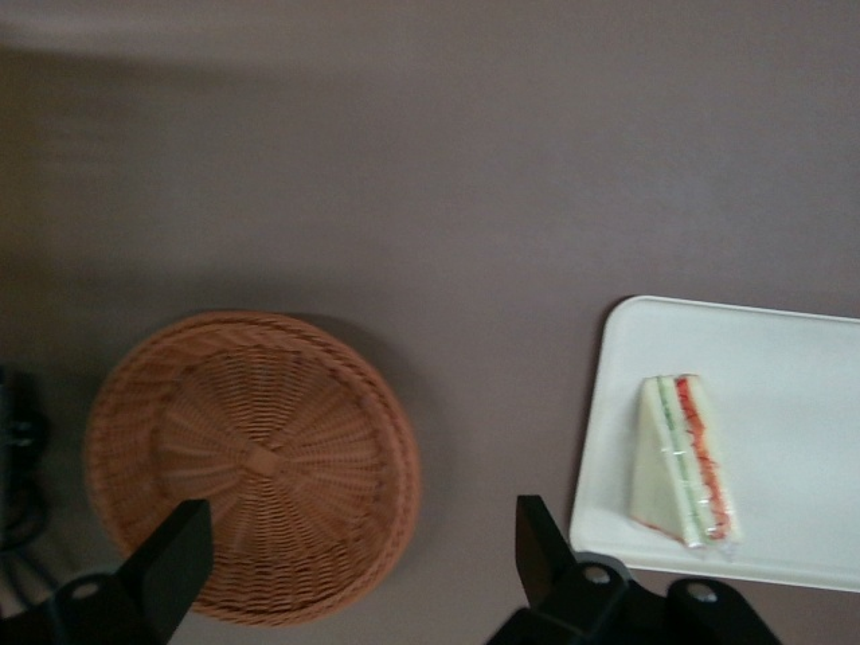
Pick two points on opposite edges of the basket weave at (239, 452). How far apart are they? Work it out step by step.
Physical span ≈ 29.0 cm
Opposite edges: (122, 362), (390, 569)
Apparent span = √((390 - 122)² + (569 - 362)²) = 339 px
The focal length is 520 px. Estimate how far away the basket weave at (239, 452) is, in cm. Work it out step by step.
Depth = focal length · physical span / apparent span = 520 · 29.0 / 339 = 44.5 cm
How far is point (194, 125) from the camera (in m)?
0.447
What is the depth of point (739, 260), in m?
0.455
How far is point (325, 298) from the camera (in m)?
0.470
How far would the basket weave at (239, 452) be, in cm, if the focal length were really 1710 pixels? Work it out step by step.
Depth = focal length · physical span / apparent span = 1710 · 29.0 / 339 = 146.3 cm
